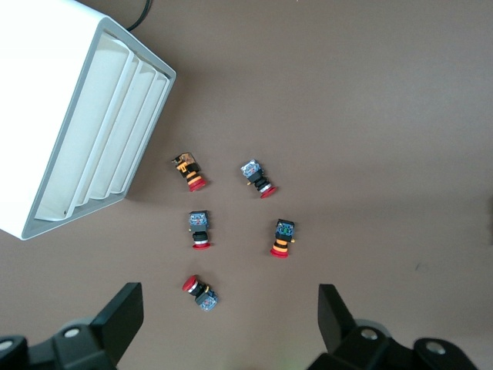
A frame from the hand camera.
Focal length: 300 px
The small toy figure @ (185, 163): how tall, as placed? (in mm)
In this pose, the height of the small toy figure @ (185, 163) is 35 mm.
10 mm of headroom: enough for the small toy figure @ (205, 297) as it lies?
No
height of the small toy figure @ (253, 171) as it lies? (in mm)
The small toy figure @ (253, 171) rises 29 mm from the table.
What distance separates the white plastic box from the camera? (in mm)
Measured from the camera, the white plastic box is 350 mm away.
